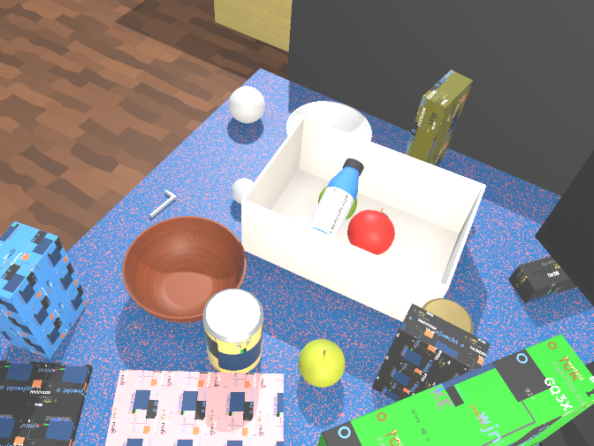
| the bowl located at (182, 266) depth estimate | 83.5 centimetres. |
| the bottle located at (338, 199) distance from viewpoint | 81.3 centimetres. |
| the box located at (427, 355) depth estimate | 61.7 centimetres. |
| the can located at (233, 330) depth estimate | 66.2 centimetres. |
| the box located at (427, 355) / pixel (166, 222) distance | 41.5 centimetres. |
